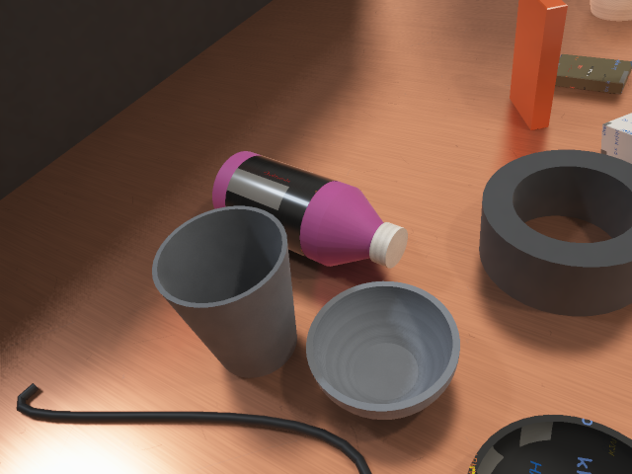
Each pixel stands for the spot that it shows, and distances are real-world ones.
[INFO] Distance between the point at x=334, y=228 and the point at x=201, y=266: 0.093 m
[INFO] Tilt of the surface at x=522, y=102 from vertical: 0 degrees
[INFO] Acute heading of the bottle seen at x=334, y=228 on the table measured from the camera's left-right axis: 37 degrees
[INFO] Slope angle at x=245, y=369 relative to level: 82 degrees
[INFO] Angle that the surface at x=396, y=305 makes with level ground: 65 degrees
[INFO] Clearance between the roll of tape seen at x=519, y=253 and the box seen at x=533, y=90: 0.095 m
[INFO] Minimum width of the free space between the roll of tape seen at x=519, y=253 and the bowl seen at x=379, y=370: 0.058 m
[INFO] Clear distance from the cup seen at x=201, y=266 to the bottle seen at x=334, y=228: 0.034 m
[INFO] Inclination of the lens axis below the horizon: 44 degrees
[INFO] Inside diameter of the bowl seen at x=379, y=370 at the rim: 0.082 m
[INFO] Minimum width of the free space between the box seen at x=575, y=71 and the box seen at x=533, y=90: 0.029 m
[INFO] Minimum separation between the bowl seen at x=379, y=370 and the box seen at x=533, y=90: 0.238 m
